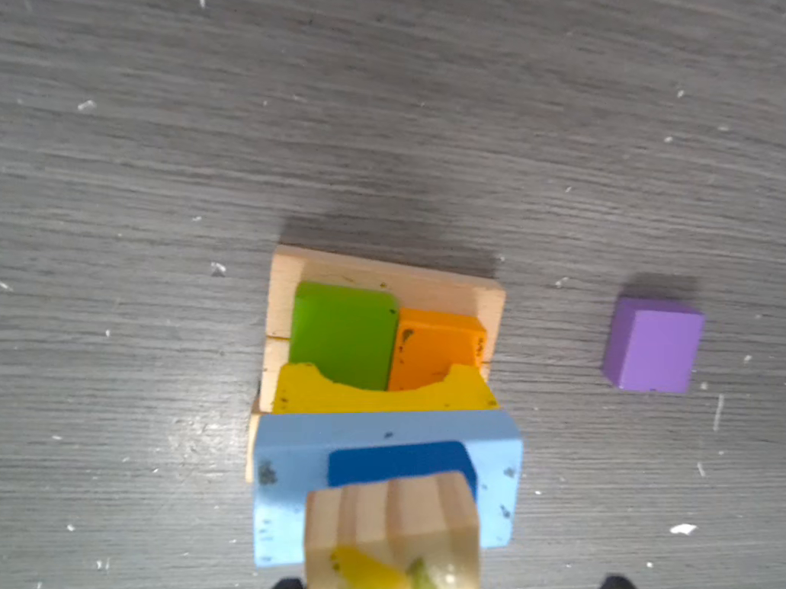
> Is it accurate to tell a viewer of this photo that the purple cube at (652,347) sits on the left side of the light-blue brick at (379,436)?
no
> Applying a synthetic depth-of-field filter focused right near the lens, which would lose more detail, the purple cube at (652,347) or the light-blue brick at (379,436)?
the purple cube
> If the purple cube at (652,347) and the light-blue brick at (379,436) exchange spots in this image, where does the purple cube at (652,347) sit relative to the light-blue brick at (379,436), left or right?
left
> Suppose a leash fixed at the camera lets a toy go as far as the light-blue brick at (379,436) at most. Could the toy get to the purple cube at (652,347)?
no
